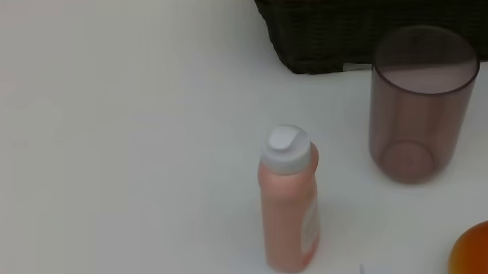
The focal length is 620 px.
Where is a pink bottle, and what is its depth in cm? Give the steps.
Location: (289, 203)
Edge pixels: (260, 199), (317, 198)
Span in pixels = sqrt((317 - 260)**2 + (199 - 198)**2) = 57 px
Physical span ~ 3.5 cm
Distance from the camera = focal length * physical span / span in pixels = 620 * 3.5 / 57 = 38.1 cm
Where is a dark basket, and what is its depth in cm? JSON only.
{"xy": [409, 13], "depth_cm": 48.4}
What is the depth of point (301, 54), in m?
0.51
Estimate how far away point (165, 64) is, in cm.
53.3
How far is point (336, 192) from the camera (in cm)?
46.0
